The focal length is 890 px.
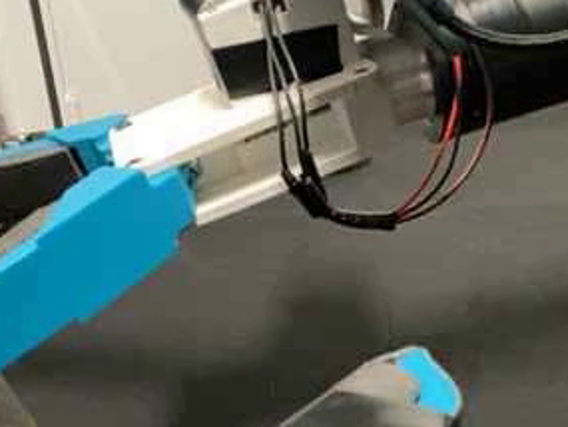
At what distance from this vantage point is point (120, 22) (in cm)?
63.9

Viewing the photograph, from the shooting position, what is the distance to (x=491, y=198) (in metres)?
0.621

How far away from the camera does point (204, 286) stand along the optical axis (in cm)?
52.9

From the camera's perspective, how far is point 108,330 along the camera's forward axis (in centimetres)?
48.9

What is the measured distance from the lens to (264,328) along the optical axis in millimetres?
475

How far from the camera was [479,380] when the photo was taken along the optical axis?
16.14 inches

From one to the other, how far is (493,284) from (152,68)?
30.0 cm

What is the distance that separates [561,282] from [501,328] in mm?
63

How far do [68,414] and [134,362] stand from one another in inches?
1.98

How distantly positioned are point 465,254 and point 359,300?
0.086 m

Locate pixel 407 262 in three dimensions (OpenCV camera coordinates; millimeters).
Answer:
(75, 30, 537)

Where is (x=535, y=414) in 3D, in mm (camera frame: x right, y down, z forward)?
(109, 87, 381)

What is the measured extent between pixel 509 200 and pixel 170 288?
24.4cm

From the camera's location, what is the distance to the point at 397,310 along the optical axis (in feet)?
1.579

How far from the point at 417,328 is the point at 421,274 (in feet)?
0.214

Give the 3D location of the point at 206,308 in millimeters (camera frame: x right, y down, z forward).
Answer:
(-44, 54, 504)

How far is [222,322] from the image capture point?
1.589 feet

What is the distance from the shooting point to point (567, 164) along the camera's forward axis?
0.671m
